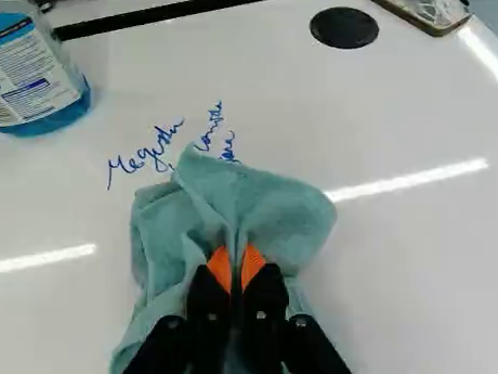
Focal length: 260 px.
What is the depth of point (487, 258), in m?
0.21
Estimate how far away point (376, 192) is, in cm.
24.5
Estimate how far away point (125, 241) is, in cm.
23.7
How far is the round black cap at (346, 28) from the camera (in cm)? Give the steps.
Real size ~ 9.1 cm
Opposite edges: (310, 28), (378, 28)
Apparent size = 378 - 310 = 68 px
Depth = focal length * real size / apparent size = 260 * 9.1 / 68 = 34.8 cm
